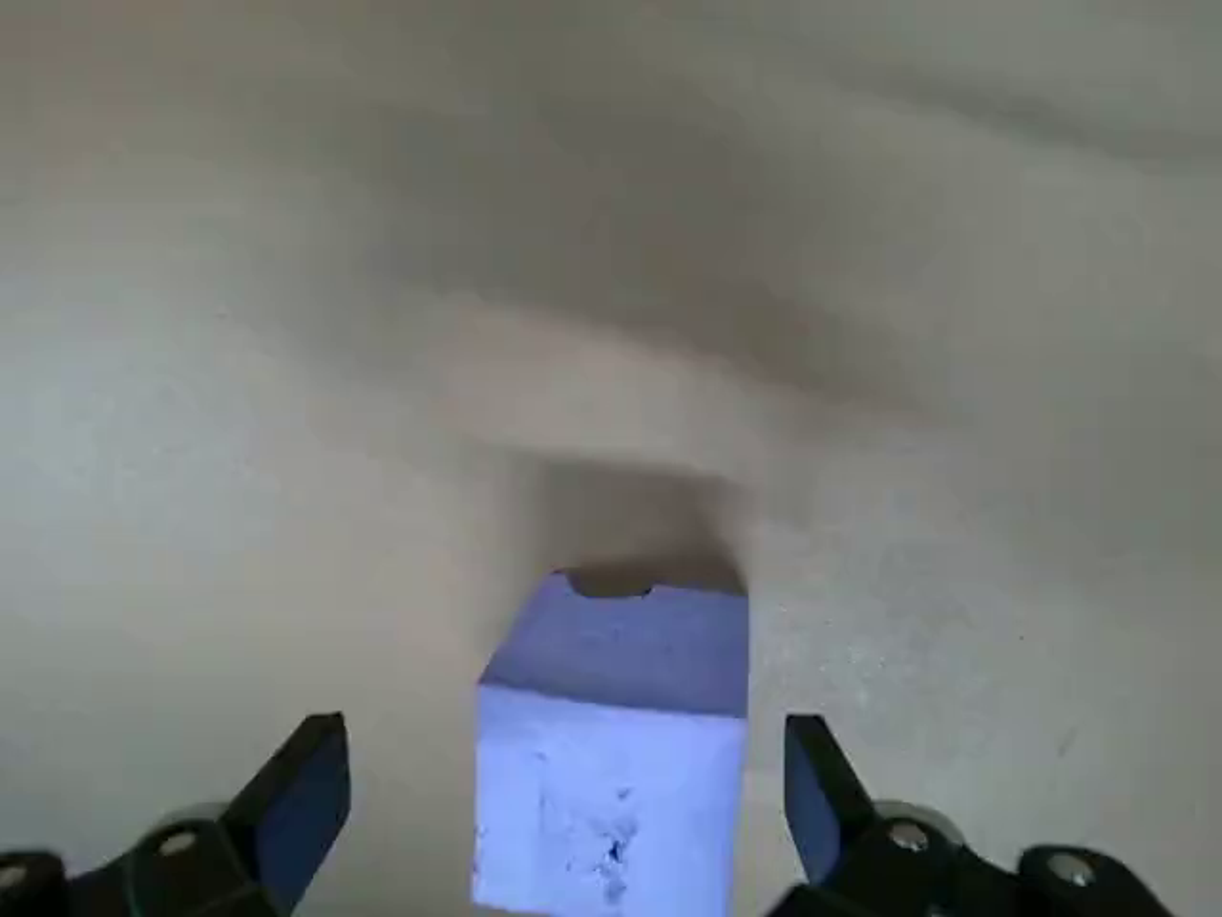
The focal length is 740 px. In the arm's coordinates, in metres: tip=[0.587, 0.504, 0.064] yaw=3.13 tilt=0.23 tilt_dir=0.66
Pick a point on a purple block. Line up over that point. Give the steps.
Purple block: at (613, 782)
Where the gripper would land: (573, 720)
Error right in the picture: about 0.011 m
Error up in the picture: about -0.006 m
Picture right, in the arm's axes = (cos(yaw), sin(yaw)) = (cos(3.13), sin(3.13)) = (-1.000, 0.012)
Picture up, in the arm's axes = (-sin(yaw), cos(yaw)) = (-0.012, -1.000)
Move = error right * picture right + error up * picture up = 0.011 * (-1.000, 0.012) + (-0.006) * (-0.012, -1.000) = (-0.011, 0.006) m
Goal = tip + move = (0.587, 0.504) + (-0.011, 0.006) = (0.576, 0.510) m
Distance to move = sqrt((-0.011)^2 + 0.006^2) = 0.013 m
Lined up already (within 0.02 m)? 0.013 < 0.02, so yes
